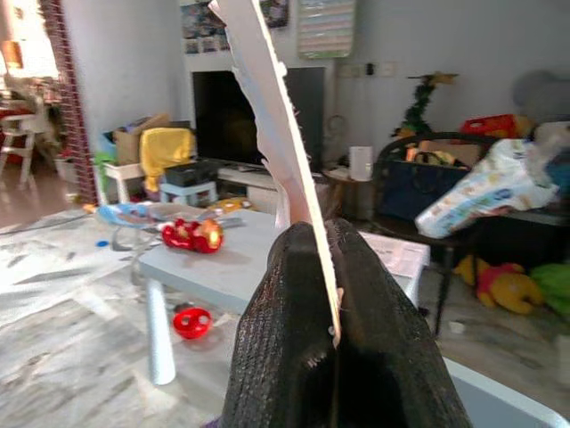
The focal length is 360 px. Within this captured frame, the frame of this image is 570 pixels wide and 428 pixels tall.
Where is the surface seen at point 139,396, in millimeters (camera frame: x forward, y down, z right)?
(1171, 603, -474)

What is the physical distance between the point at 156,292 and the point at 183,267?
0.153 m

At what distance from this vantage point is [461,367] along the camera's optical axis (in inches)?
16.96

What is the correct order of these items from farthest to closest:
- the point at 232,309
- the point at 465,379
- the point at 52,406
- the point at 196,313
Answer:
the point at 196,313 > the point at 52,406 > the point at 232,309 > the point at 465,379

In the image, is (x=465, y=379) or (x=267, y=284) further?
(x=465, y=379)

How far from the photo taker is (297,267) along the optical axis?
6.6 centimetres

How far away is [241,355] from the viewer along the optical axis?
0.062m

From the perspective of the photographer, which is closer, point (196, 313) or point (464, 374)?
point (464, 374)

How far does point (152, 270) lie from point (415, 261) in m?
0.747

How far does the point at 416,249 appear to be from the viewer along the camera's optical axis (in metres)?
1.099

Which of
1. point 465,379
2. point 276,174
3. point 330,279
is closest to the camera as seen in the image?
point 330,279

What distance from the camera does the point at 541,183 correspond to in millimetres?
1145

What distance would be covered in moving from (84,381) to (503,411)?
1.296 meters

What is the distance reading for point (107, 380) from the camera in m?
1.232

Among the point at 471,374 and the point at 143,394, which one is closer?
the point at 471,374

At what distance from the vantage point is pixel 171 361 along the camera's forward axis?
3.948 ft

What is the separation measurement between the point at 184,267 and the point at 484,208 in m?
0.993

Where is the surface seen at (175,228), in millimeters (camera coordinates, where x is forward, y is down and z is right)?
(1103, 57, -336)

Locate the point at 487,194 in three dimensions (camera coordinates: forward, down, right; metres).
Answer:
(1.205, -0.050, 0.672)

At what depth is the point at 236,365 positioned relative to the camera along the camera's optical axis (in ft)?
0.203

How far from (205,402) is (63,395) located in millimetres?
471

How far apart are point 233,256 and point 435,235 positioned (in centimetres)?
76.0

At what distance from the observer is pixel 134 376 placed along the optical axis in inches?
49.06
